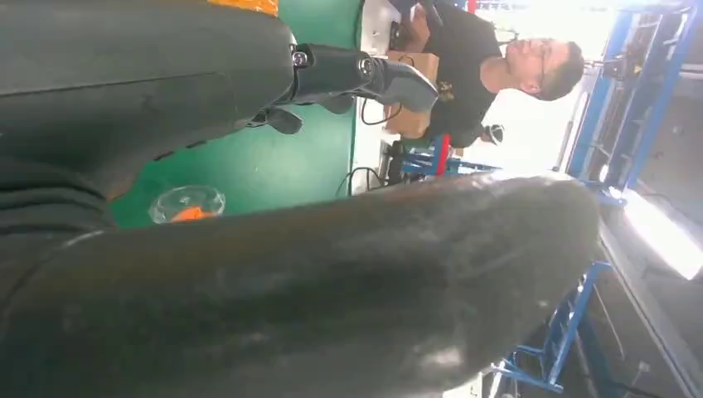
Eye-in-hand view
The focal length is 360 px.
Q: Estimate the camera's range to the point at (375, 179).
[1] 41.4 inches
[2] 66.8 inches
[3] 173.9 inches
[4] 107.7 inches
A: 1
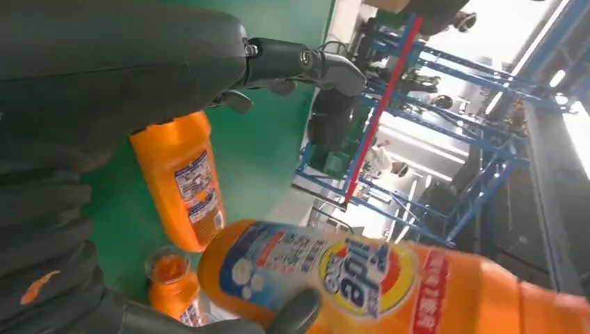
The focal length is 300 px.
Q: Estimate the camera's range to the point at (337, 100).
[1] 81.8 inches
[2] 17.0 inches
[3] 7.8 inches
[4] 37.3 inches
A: 4
